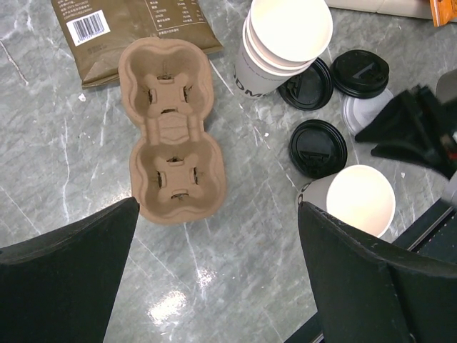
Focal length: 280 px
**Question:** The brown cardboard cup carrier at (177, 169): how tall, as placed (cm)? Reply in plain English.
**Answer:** As it sits, the brown cardboard cup carrier at (177, 169) is 7.0 centimeters tall.

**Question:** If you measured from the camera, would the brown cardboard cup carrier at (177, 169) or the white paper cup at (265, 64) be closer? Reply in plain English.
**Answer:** In the depth comparison of the brown cardboard cup carrier at (177, 169) and the white paper cup at (265, 64), the closer one is the white paper cup.

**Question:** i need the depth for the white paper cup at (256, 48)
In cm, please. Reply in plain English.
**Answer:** From the viewpoint of this photo, the white paper cup at (256, 48) is 28.9 centimeters away.

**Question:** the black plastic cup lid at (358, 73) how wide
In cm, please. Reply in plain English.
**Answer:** The breadth of the black plastic cup lid at (358, 73) is about 8.4 centimeters.

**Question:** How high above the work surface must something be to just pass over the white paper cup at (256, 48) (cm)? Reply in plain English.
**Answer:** Measured up from the work surface, the highest point of the white paper cup at (256, 48) is at 13.4 centimeters.

